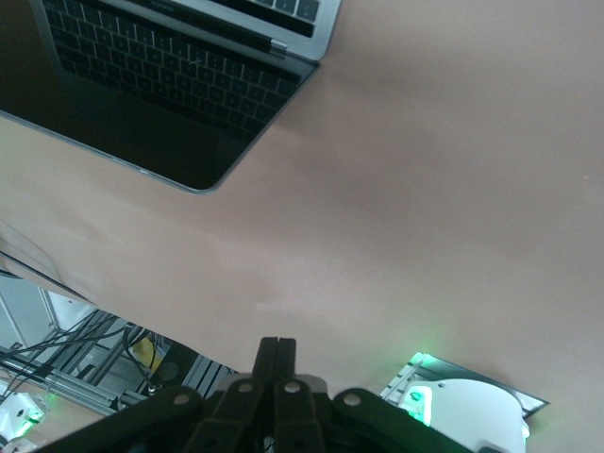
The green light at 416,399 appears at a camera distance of 55.6 centimetres.
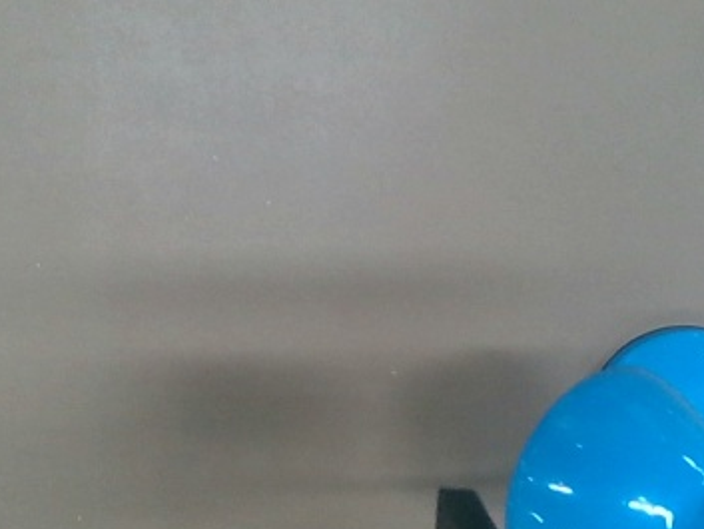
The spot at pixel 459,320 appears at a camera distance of 57.6 centimetres.
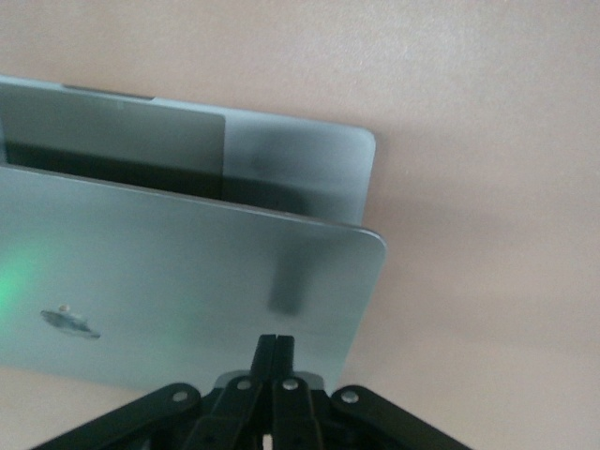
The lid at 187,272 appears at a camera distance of 15.9 centimetres.
